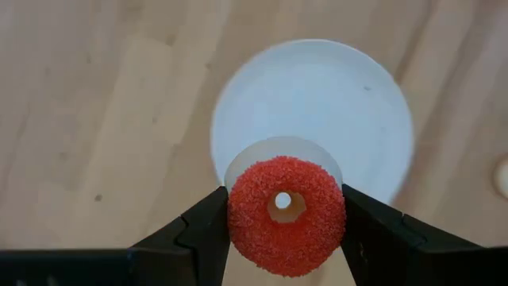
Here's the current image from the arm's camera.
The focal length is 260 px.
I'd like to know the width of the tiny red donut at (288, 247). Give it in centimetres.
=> Around 4.1 cm
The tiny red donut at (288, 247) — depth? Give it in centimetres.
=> Around 8.7 cm
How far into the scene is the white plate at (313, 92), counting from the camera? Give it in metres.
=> Around 0.275 m
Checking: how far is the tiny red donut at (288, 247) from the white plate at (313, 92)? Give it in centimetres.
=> Around 21.5 cm
